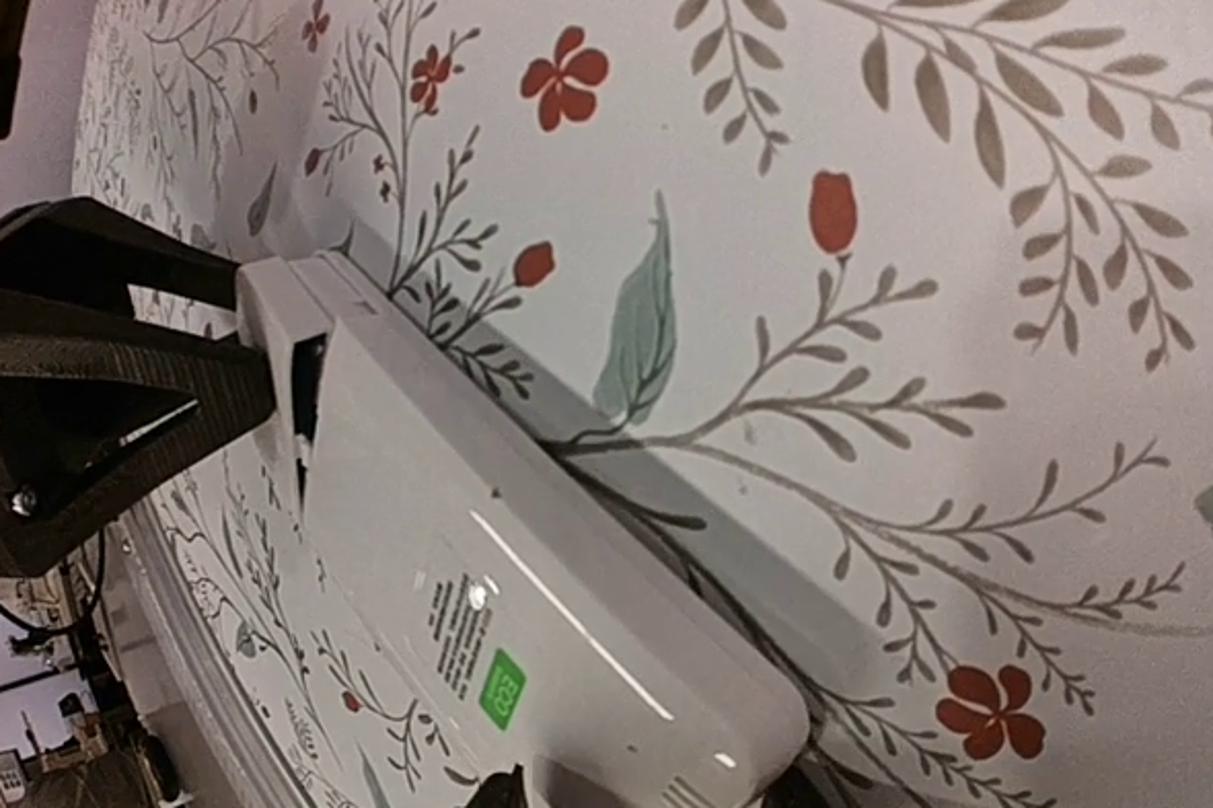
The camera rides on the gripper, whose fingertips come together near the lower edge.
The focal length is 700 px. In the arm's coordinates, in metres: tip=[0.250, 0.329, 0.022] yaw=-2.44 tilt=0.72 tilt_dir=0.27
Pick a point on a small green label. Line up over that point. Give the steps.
Small green label: at (504, 681)
Where the gripper would land: (643, 803)
Error right in the picture ~ -0.021 m
Error up in the picture ~ 0.017 m
Picture right, in the arm's axes = (cos(yaw), sin(yaw)) = (cos(-2.44), sin(-2.44)) = (-0.764, -0.645)
Picture up, in the arm's axes = (-sin(yaw), cos(yaw)) = (0.645, -0.764)
Move = error right * picture right + error up * picture up = -0.021 * (-0.764, -0.645) + 0.017 * (0.645, -0.764) = (0.027, 0.001) m
Goal = tip + move = (0.250, 0.329) + (0.027, 0.001) = (0.277, 0.330) m
Distance to move = sqrt(0.027**2 + 0.001**2) = 0.027 m
Lined up before moving (within 0.02 m)? 0.027 >= 0.02, so no
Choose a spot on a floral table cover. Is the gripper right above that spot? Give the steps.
Floral table cover: at (870, 264)
Where the gripper would land: (643, 803)
Error right in the picture ~ 0.026 m
Error up in the picture ~ 0.074 m
Picture right, in the arm's axes = (cos(yaw), sin(yaw)) = (cos(-2.44), sin(-2.44)) = (-0.764, -0.645)
Picture up, in the arm's axes = (-sin(yaw), cos(yaw)) = (0.645, -0.764)
Move = error right * picture right + error up * picture up = 0.026 * (-0.764, -0.645) + 0.074 * (0.645, -0.764) = (0.028, -0.073) m
Goal = tip + move = (0.250, 0.329) + (0.028, -0.073) = (0.278, 0.256) m
Distance to move = sqrt(0.028**2 + (-0.073)**2) = 0.078 m
Lined up (within 0.02 m)? 0.078 >= 0.02, so no
